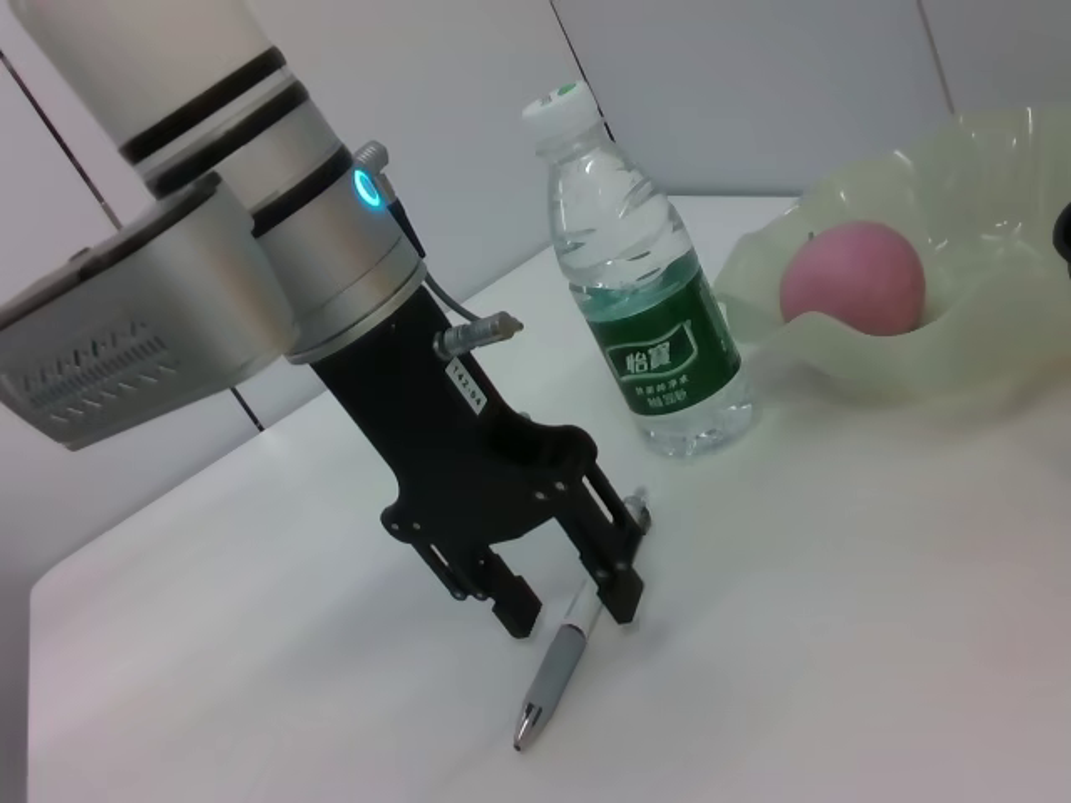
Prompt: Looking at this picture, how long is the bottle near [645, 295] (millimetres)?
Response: 179 millimetres

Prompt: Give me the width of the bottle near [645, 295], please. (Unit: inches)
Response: 2.3 inches

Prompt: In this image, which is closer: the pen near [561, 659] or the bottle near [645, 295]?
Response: The pen

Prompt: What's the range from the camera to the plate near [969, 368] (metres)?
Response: 0.427 metres

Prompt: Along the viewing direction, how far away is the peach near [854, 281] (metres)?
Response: 0.464 metres

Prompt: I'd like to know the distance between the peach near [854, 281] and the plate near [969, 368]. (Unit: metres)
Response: 0.066 metres

